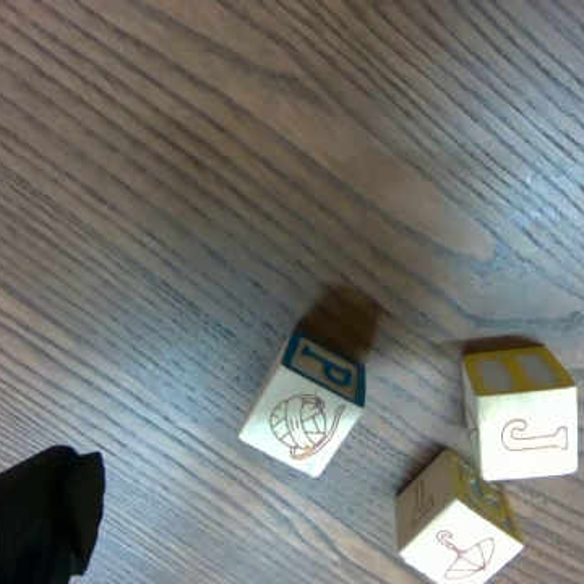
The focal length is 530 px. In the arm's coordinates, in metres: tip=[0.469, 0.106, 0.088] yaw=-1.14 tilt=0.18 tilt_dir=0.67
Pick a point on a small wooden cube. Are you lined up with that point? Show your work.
Small wooden cube: pixel (458, 526)
Going straight down, the gripper lands at: (351, 315)
Offset right in the picture ≈ 0.037 m
Offset up in the picture ≈ -0.062 m
Picture right, in the arm's axes = (cos(yaw), sin(yaw)) = (cos(-1.14), sin(-1.14)) = (0.418, -0.909)
Picture up, in the arm's axes = (-sin(yaw), cos(yaw)) = (0.909, 0.418)
Move = offset right × picture right + offset up × picture up = 0.037 × (0.418, -0.909) + (-0.062) × (0.909, 0.418) = (-0.041, -0.060) m
Goal = tip + move = (0.469, 0.106) + (-0.041, -0.060) = (0.428, 0.046) m
Distance to move = √((-0.041)² + (-0.060)²) = 0.073 m
Lined up (within 0.02 m)? 0.073 ≥ 0.02, so no
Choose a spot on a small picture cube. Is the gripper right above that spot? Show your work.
Small picture cube: pixel (305, 407)
Going straight down, the gripper lands at: (351, 315)
Offset right in the picture ≈ -0.012 m
Offset up in the picture ≈ -0.020 m
Picture right, in the arm's axes = (cos(yaw), sin(yaw)) = (cos(-1.14), sin(-1.14)) = (0.418, -0.909)
Picture up, in the arm's axes = (-sin(yaw), cos(yaw)) = (0.909, 0.418)
Move = offset right × picture right + offset up × picture up = -0.012 × (0.418, -0.909) + (-0.020) × (0.909, 0.418) = (-0.023, 0.003) m
Goal = tip + move = (0.469, 0.106) + (-0.023, 0.003) = (0.446, 0.109) m
Distance to move = √((-0.023)² + 0.003²) = 0.023 m
Lined up (within 0.02 m)? 0.023 ≥ 0.02, so no
